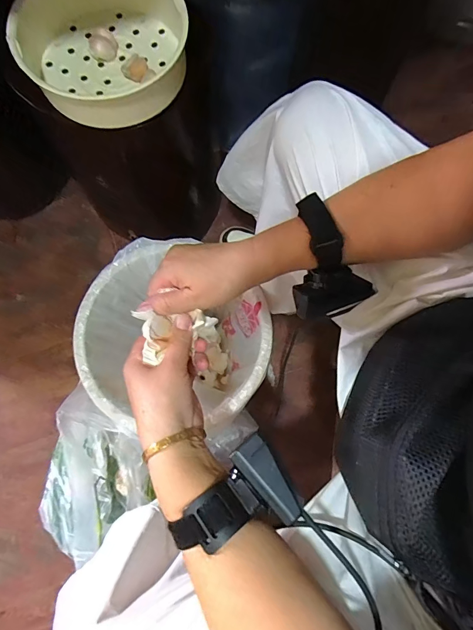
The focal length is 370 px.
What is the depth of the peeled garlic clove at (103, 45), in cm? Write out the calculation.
Edges: (103, 28), (103, 62)
True size ≈ 4.3 cm
Size in the image = 62 - 28 = 34 px
Distance from the camera = focal length × true size / size in the image = 370 × 4.3 / 34 = 46.8 cm
